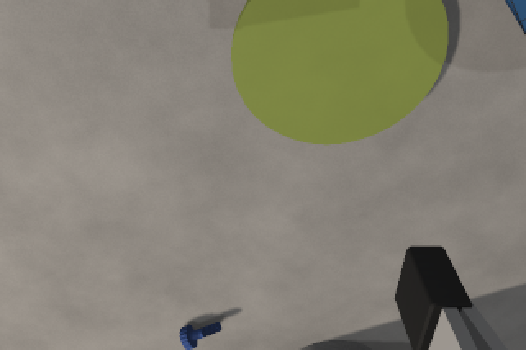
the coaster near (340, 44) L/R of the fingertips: right
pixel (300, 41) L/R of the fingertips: right
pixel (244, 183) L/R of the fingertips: right
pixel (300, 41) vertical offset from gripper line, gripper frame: up: 2 millimeters
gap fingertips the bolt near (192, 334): 236 millimeters
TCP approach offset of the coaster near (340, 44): 128 millimeters
